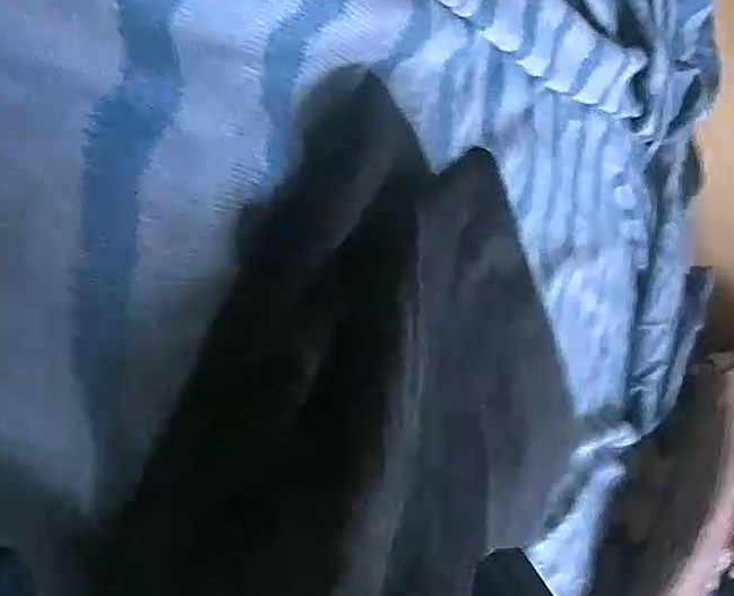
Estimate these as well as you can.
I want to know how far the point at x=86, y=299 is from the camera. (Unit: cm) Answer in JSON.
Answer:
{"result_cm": 12}
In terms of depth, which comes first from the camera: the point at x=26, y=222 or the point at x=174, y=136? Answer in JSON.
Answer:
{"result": "point at x=26, y=222"}
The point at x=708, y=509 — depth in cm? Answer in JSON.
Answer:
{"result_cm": 61}
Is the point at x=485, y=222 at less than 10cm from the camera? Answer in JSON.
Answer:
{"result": false}
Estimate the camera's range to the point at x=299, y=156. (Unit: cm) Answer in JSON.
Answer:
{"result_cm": 16}
